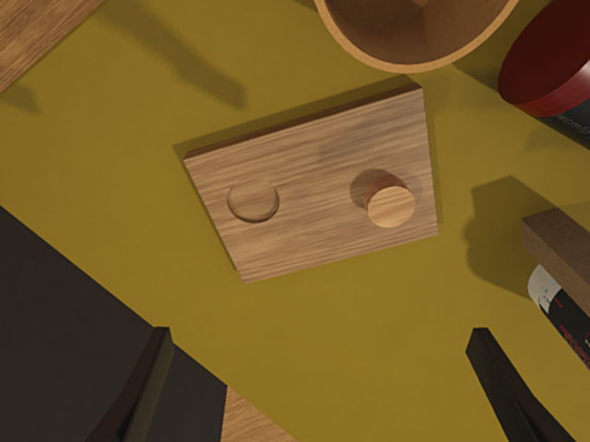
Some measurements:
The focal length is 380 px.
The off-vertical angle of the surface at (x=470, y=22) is 5°.
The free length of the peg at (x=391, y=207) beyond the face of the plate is 1.4 centimeters.
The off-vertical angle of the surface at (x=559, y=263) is 0°.
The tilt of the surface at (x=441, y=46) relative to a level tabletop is 85°.
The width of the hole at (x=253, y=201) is 3.3 centimeters.
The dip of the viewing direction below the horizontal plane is 58°.
